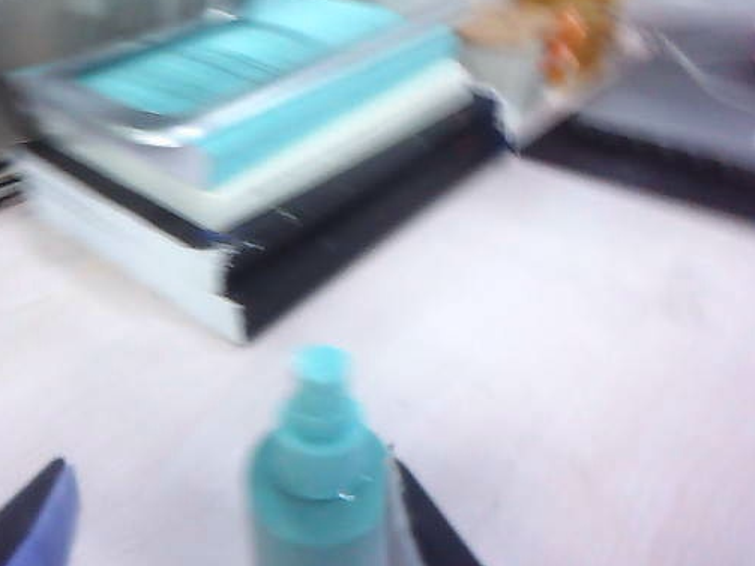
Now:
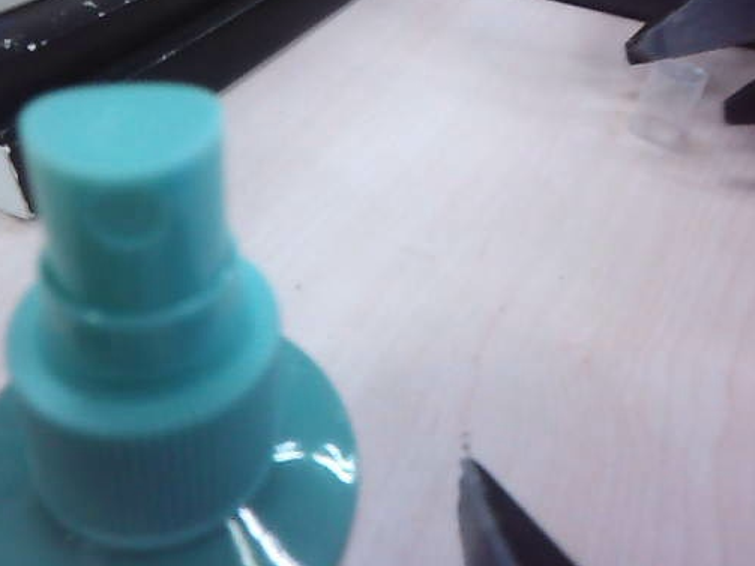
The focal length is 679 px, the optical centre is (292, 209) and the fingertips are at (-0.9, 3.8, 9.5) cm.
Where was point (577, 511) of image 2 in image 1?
out of view
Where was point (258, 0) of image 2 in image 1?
[391, 199]
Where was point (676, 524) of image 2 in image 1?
out of view
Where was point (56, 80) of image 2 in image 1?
[269, 263]
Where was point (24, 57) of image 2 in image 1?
[257, 254]
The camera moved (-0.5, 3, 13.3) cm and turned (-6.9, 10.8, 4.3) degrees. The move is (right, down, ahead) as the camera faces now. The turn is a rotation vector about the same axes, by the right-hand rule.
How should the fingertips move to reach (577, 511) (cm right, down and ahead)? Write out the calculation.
Match in image 1: out of view, so can't triangulate
Estimated depth ≈ 14.7 cm
Right of the camera = (x − centre x) × depth / focal length = (577 − 292) × 14.7 / 679 = 6.2 cm
Down from the camera = (y − centre y) × depth / focal length = (511 − 209) × 14.7 / 679 = 6.5 cm
From the fingertips = (right, down, depth) − fingertips = (6.2, 6.5, 14.7) − (-0.9, 3.8, 9.5) = (7.1, 2.7, 5.2) cm
Between the fingers? no
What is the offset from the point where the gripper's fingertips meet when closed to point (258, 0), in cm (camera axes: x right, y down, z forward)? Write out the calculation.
Match in image 1: (391, 199)
Lens distortion: small
With the camera's turn undone = (391, 199) rotated by (6.9, -10.8, -4.3) degrees = (258, 114)
Shift in y = 114 − 0 = 114 px
Pixels from centre = 114 − 209 = -95 px
Depth = (focal length × move down − pixels from centre × move ahead) / shift = (679 × 3 − (-95) × 13.3) / 114 = (2037 − (-1263.5)) / 114 = 3300.5 / 114 = 29.0 cm
Right of the camera = (x − centre x) × depth / focal length = (258 − 292) × 29.0 / 679 = -1.5 cm
Down from the camera = (y − centre y) × depth / focal length = (0 − 209) × 29.0 / 679 = -8.9 cm
From the fingertips = (right, down, depth) − fingertips = (-1.5, -8.9, 29.0) − (-0.9, 3.8, 9.5) = (-0.6, -12.7, 19.5) cm
Between the fingers? no
